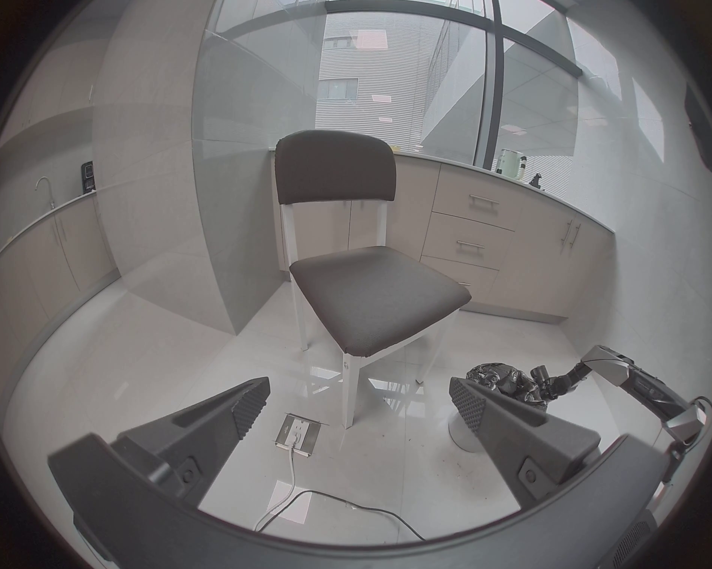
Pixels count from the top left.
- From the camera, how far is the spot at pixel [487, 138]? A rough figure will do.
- 0.90m.
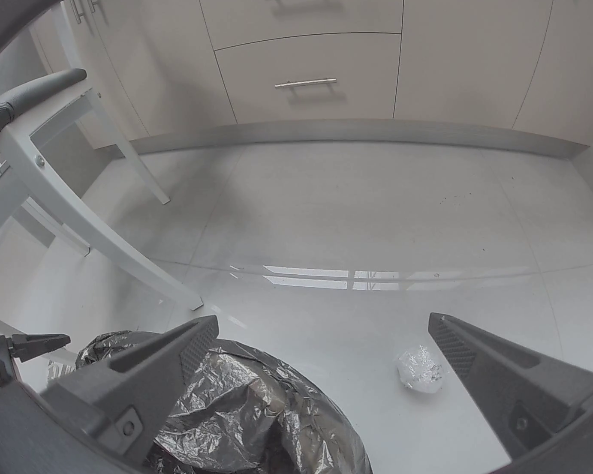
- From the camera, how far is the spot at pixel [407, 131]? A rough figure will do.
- 0.58m.
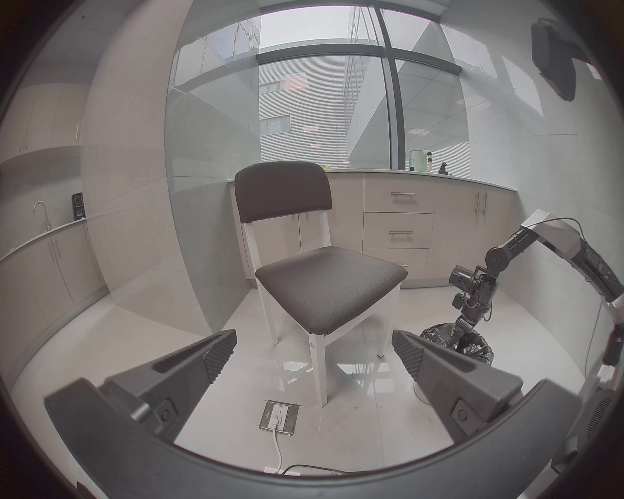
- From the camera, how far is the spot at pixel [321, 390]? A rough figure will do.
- 0.42m.
